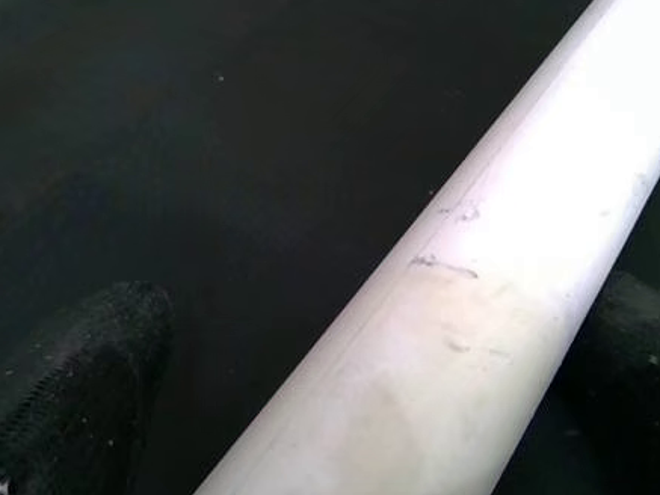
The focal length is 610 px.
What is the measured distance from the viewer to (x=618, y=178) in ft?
0.306

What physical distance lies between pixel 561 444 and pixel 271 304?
0.190ft

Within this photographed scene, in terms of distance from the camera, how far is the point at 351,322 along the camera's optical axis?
8.6 centimetres

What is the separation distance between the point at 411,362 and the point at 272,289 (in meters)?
0.053

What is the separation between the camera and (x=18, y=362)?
0.238 feet

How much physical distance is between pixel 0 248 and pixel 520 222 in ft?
0.384

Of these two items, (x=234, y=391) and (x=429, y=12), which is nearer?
(x=234, y=391)

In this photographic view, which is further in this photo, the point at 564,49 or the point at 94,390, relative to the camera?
the point at 564,49

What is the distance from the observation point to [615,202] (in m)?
0.091

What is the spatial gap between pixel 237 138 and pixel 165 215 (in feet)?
0.086

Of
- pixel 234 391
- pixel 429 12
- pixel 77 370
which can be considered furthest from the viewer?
pixel 429 12

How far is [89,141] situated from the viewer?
157mm

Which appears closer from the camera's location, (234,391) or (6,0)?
(234,391)

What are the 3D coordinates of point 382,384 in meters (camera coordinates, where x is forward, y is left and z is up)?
(0.077, -0.007, -0.017)

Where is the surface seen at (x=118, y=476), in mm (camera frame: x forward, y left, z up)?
(80, 27, -30)

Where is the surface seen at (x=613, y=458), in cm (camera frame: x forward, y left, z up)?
(8.4, -3.8, -2.8)

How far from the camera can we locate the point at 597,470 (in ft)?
0.300

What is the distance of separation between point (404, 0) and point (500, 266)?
4.42 inches

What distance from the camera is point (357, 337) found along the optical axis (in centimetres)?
8.3

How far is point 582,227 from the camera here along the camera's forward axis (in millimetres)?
87

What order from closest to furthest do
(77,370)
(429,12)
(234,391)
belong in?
(77,370) → (234,391) → (429,12)

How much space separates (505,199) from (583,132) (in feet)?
0.065

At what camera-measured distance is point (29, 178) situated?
5.99 inches
